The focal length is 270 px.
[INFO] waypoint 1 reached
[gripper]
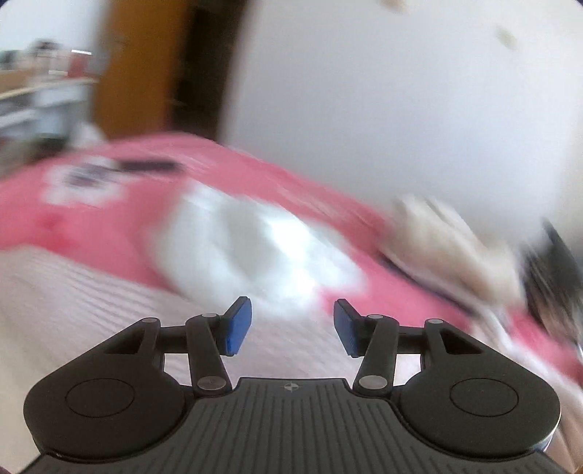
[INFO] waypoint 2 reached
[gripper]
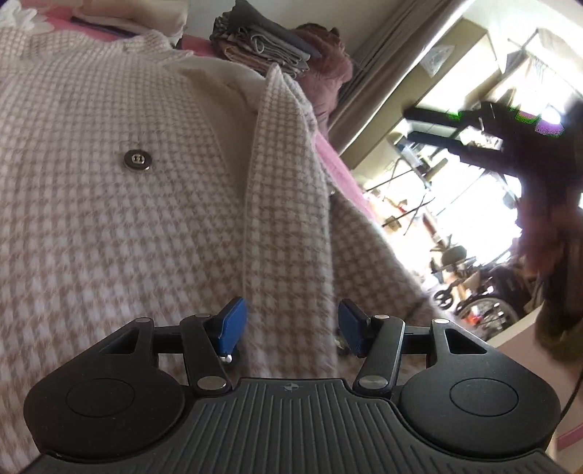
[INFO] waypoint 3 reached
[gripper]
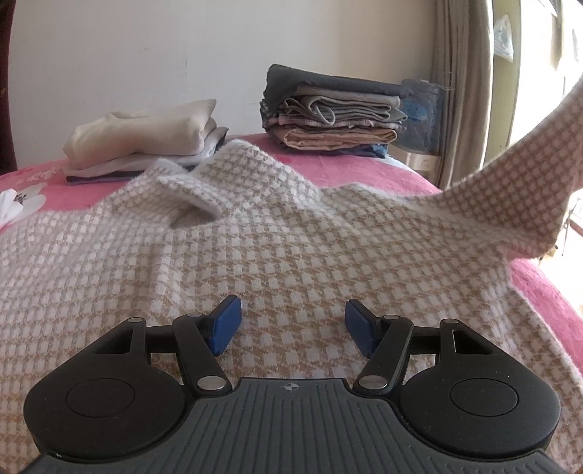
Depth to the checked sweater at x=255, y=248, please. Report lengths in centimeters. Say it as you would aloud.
nineteen centimetres
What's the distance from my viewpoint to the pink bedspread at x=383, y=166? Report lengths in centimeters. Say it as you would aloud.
forty-three centimetres
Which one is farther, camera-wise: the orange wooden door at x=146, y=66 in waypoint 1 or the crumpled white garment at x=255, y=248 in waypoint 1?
the orange wooden door
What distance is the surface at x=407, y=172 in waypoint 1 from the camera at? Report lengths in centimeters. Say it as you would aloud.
one hundred twenty-four centimetres
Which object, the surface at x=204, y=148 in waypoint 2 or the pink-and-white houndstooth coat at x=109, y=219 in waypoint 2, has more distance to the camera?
the surface at x=204, y=148 in waypoint 2
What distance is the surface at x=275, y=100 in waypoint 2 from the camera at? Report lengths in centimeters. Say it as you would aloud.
thirty-two centimetres
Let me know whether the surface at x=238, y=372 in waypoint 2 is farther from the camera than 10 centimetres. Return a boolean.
true
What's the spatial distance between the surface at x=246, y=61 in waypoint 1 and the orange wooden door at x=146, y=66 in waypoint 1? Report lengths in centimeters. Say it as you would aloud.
seventy centimetres
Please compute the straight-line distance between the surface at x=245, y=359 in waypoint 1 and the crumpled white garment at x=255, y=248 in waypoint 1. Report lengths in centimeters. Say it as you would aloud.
twelve centimetres
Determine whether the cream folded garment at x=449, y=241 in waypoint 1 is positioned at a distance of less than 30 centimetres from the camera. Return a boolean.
false
